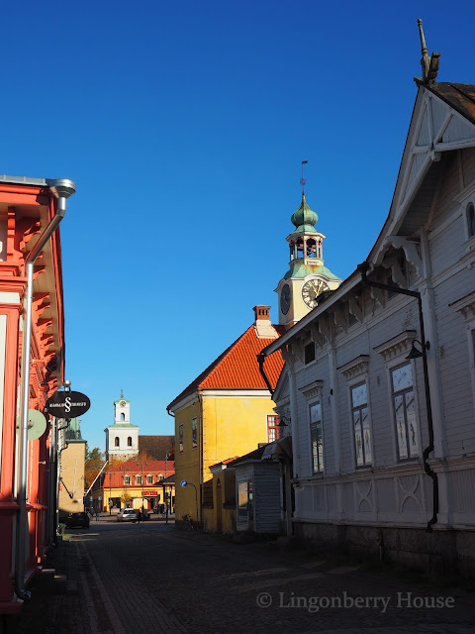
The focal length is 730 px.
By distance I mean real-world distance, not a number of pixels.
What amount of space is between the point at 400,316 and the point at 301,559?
24.1 ft

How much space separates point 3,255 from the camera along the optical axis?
1013 cm

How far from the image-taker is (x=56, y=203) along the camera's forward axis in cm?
1002

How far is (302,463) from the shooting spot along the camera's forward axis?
21.8 meters

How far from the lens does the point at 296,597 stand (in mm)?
11781

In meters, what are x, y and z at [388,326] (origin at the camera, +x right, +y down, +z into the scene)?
(3.28, 0.20, 15.83)

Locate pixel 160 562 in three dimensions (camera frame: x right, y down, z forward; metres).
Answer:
(-2.14, 6.84, 20.34)

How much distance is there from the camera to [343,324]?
60.6ft

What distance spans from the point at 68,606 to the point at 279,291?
3983 centimetres

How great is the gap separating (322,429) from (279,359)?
22602mm

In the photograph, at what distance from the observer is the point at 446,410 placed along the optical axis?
1314 cm

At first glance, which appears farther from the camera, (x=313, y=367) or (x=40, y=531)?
(x=313, y=367)

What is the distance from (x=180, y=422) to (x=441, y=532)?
1242 inches

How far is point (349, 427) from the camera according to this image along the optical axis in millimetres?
17969

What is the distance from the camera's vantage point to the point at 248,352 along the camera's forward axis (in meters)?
41.7

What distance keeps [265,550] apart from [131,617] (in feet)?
42.8

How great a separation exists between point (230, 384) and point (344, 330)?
66.9 feet

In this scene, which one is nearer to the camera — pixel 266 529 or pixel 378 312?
pixel 378 312

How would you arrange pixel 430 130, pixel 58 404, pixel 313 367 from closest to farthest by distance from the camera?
pixel 430 130
pixel 58 404
pixel 313 367

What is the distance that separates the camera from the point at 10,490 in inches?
365

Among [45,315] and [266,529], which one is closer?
[45,315]

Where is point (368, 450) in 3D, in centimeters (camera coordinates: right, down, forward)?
(301, 306, 1675)

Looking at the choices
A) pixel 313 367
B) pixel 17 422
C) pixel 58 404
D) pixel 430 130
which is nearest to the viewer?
pixel 17 422
